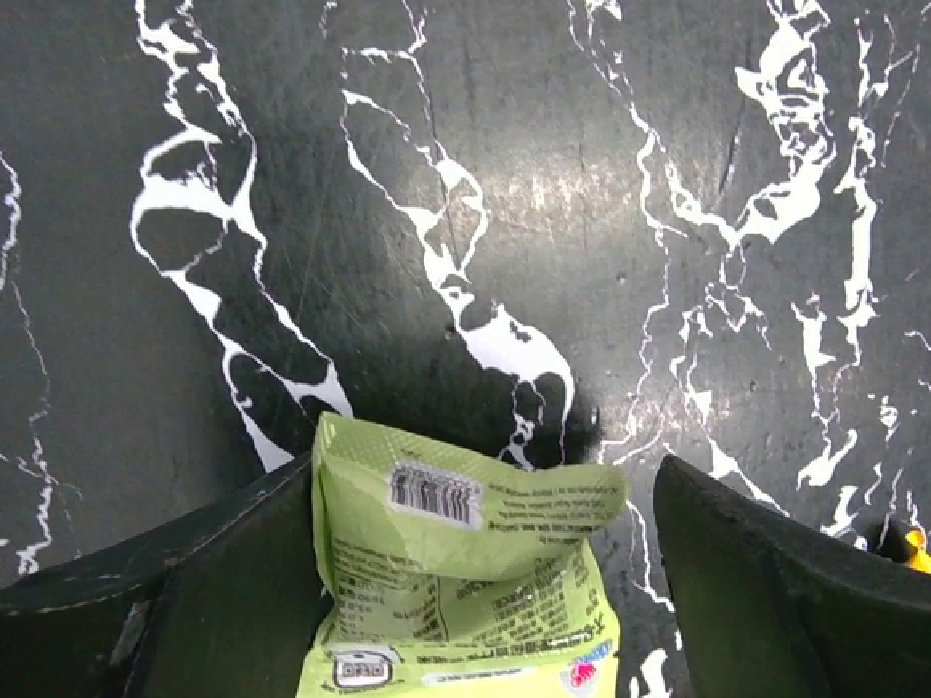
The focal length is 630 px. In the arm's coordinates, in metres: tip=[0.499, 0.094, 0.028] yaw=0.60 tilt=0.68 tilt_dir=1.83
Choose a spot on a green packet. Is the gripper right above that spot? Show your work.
Green packet: pixel (458, 568)
Where the gripper would land: (494, 469)
Offset right in the image ≈ -0.013 m
Offset up in the image ≈ -0.013 m
Image right, in the arm's axes = (cos(yaw), sin(yaw)) = (cos(0.60), sin(0.60)) = (0.825, 0.565)
Image up, in the arm's axes = (-sin(yaw), cos(yaw)) = (-0.565, 0.825)
Move = offset right × image right + offset up × image up = -0.013 × (0.825, 0.565) + (-0.013) × (-0.565, 0.825) = (-0.003, -0.018) m
New position = tip + move = (0.499, 0.094) + (-0.003, -0.018) = (0.496, 0.076) m
Length of the move = √((-0.003)² + (-0.018)²) = 0.018 m
Lined up (within 0.02 m)? 0.018 < 0.02, so yes
